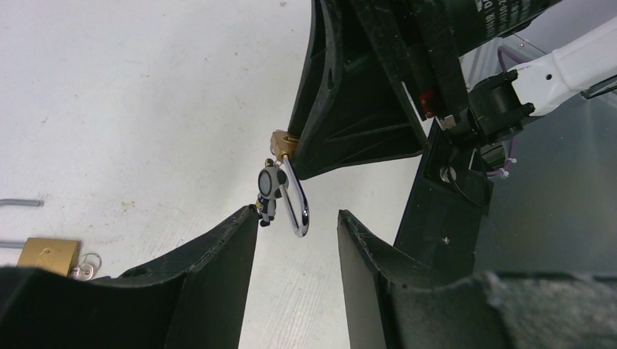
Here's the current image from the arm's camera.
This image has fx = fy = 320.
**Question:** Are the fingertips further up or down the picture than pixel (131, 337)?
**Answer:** In the picture, the fingertips appear further up.

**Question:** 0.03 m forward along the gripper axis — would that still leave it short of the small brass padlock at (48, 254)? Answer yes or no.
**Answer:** yes

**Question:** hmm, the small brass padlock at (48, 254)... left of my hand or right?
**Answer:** Confirmed: left.

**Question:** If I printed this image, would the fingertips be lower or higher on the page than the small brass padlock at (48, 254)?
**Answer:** In the image, the fingertips appear higher than the small brass padlock at (48, 254).

